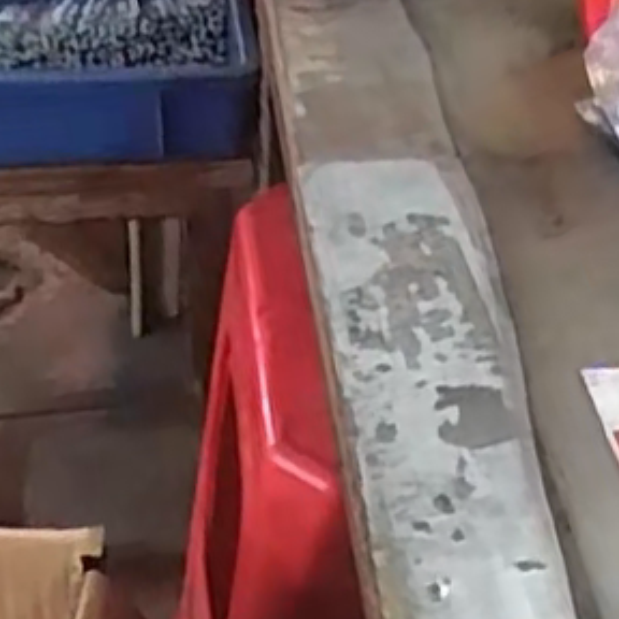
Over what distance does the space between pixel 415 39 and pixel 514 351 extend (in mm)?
277

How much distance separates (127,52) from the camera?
40.90 inches

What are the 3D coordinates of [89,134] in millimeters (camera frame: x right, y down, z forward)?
(-154, -125, 895)

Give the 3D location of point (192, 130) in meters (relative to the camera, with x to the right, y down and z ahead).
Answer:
(-0.082, -0.128, 0.886)

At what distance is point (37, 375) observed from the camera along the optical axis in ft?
4.978

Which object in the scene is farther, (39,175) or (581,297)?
(39,175)

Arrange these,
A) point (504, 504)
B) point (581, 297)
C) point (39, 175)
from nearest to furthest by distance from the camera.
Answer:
1. point (504, 504)
2. point (581, 297)
3. point (39, 175)

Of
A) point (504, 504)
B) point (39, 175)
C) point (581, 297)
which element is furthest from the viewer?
point (39, 175)

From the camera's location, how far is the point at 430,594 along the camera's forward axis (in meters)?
0.374

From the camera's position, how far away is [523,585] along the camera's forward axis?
375 millimetres

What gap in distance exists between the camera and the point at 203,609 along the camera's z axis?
0.924m

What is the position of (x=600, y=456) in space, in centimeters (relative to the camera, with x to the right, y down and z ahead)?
(10.0, 5.1, 41.6)

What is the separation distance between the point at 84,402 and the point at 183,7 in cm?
50.6

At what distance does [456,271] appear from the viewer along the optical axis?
505 millimetres

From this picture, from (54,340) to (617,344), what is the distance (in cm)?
118.6

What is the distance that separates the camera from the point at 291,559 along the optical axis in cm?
63.4

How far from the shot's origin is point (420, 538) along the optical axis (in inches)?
15.37

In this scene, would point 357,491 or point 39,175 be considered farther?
point 39,175

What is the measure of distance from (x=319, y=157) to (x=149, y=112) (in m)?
0.315

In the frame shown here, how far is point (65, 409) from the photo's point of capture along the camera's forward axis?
1378 millimetres

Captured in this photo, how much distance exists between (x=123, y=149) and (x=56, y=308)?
754mm

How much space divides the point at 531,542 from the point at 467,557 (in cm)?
2.2
